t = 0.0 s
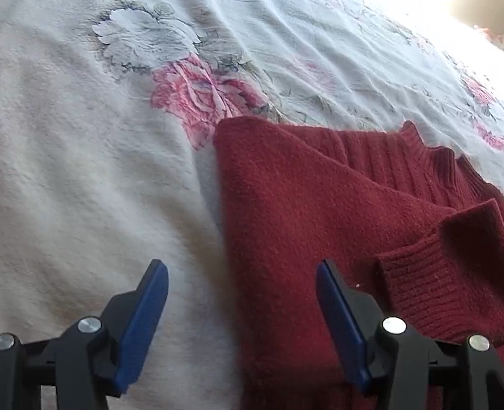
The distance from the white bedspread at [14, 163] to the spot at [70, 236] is seven centimetres.
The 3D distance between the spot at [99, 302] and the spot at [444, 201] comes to thirty-one centimetres.
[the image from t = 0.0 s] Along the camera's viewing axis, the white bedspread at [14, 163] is fifteen centimetres out.
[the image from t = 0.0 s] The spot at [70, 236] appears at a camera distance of fifteen centimetres.
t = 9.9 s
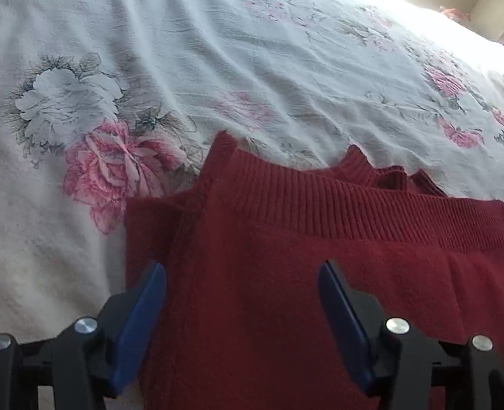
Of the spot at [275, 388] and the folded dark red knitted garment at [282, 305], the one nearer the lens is the spot at [275, 388].
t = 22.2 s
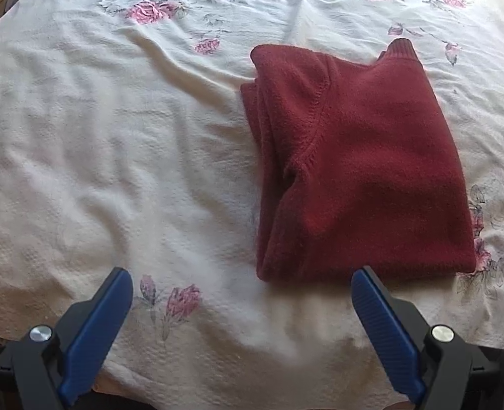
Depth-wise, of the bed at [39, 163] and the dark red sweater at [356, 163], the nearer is the dark red sweater.
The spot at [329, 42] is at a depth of forty-four centimetres.
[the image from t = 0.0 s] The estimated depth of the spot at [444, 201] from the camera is twenty-eight centimetres.
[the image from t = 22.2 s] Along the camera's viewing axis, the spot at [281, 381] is twenty-two centimetres out.
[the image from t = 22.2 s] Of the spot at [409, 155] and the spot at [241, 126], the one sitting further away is the spot at [241, 126].
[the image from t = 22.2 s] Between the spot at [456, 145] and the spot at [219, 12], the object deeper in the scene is the spot at [219, 12].
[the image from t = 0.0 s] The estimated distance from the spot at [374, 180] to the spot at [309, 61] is twenty-one centimetres.
